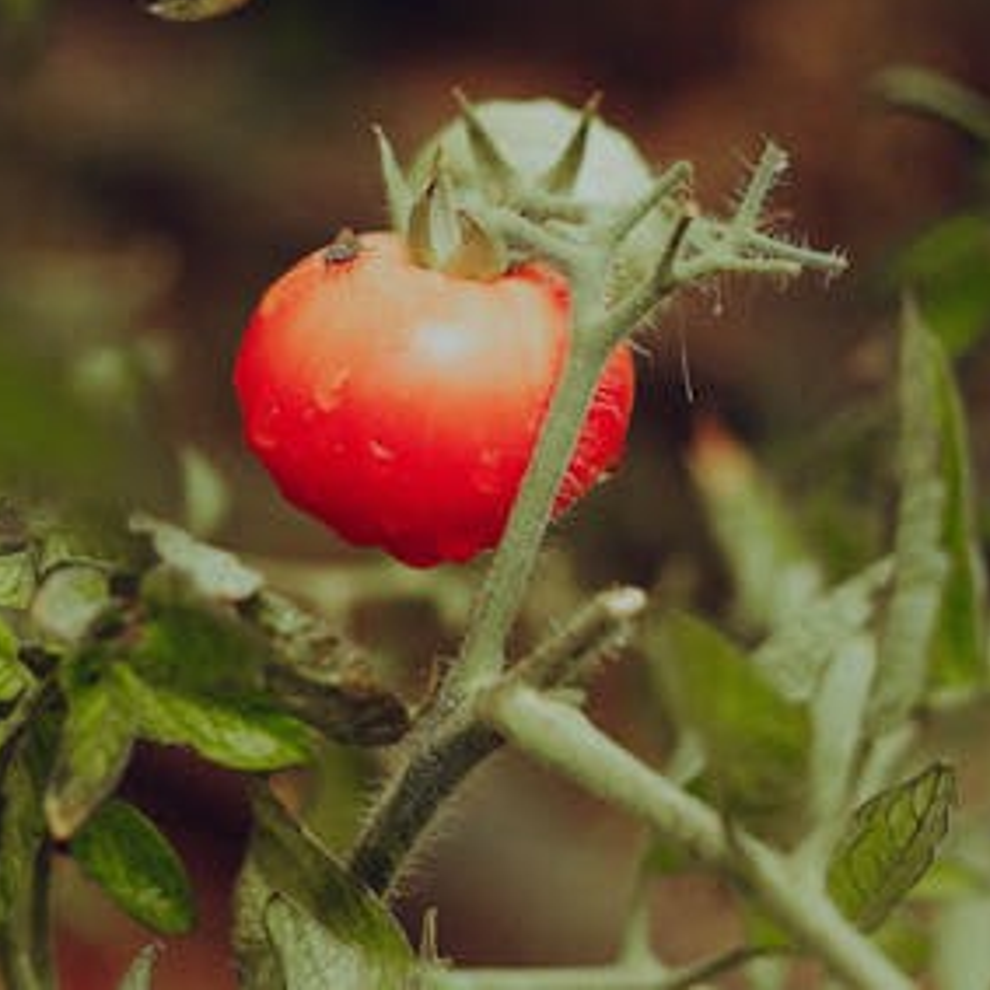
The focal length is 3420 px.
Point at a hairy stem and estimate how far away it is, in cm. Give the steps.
Position in the image: (529, 508)
Endpoints: (456, 704), (596, 299)
Size in pixels = sqrt((596 - 456)**2 + (704 - 299)**2) = 429 px
Real size ~ 6.2 cm
Distance from the camera = focal length * real size / size in pixels = 3420 * 6.2 / 429 = 49.4 cm
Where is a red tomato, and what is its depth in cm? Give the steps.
Position in the image: (414, 397)
Endpoints: (236, 365), (624, 432)
Size in pixels = sqrt((624 - 236)**2 + (432 - 365)**2) = 394 px
Real size ~ 6.1 cm
Distance from the camera = focal length * real size / size in pixels = 3420 * 6.1 / 394 = 52.9 cm
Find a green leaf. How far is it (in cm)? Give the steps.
Position in the image: (932, 540)
Endpoints: (897, 722), (911, 302)
Size in pixels = sqrt((911 - 897)**2 + (722 - 302)**2) = 420 px
Real size ~ 6.6 cm
Distance from the camera = focal length * real size / size in pixels = 3420 * 6.6 / 420 = 53.7 cm
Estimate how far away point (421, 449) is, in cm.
52.5
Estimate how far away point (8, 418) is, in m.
0.356
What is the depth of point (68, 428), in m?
0.359
